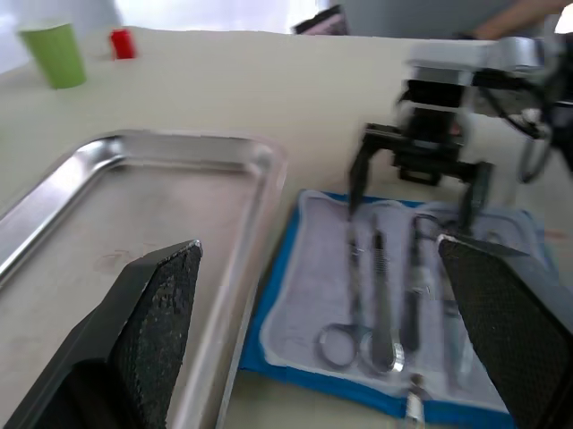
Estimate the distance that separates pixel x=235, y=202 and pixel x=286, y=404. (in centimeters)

About 17.1 centimeters.

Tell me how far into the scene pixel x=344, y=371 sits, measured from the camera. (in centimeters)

About 18.7 centimeters.

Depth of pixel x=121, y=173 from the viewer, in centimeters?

About 35.7 centimeters.

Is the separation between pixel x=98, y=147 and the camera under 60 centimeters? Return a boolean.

True

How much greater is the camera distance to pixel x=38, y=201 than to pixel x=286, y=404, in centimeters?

About 11.2 centimeters.

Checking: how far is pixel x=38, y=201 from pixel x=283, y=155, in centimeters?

About 21.0 centimeters.

